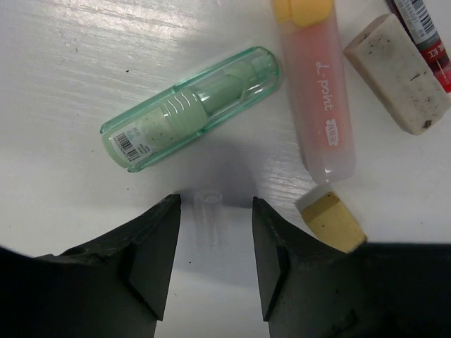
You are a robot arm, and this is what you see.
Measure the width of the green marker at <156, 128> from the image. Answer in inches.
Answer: 0.9 inches.
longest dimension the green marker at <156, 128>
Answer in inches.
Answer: 3.3 inches.
